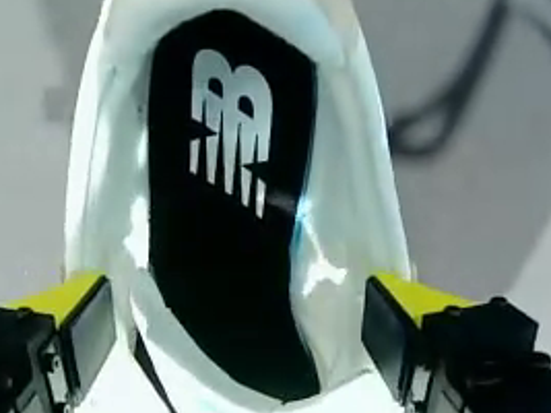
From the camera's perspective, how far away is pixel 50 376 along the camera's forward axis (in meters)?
0.07

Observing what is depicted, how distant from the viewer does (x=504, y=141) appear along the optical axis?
8.27 inches

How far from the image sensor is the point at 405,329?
85mm

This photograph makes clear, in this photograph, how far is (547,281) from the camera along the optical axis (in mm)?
245

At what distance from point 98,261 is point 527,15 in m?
0.23

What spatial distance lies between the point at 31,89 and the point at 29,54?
1.7 centimetres

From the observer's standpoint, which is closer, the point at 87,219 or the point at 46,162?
the point at 87,219

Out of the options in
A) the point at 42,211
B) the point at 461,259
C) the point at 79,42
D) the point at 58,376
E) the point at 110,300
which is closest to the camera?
the point at 58,376

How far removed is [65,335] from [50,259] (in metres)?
0.14

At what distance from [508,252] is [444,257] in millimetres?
45

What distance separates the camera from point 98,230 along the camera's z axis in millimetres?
113

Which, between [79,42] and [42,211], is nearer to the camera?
[79,42]

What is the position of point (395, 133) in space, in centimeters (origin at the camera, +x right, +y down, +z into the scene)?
(5.7, -3.3, 20.2)

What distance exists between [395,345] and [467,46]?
16.4cm

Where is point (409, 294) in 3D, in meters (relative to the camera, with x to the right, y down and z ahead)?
(0.030, 0.021, 0.095)

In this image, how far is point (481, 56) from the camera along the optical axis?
0.639ft

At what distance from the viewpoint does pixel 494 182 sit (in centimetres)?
21.7

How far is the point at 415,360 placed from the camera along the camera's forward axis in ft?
0.27

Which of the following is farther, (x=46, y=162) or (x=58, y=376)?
(x=46, y=162)

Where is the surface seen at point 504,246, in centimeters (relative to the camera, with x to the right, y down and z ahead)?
(13.3, 2.8, 23.0)

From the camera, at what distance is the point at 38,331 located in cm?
7.1

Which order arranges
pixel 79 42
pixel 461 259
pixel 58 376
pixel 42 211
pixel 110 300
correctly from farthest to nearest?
pixel 461 259, pixel 42 211, pixel 79 42, pixel 110 300, pixel 58 376

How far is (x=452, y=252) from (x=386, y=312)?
0.15 metres
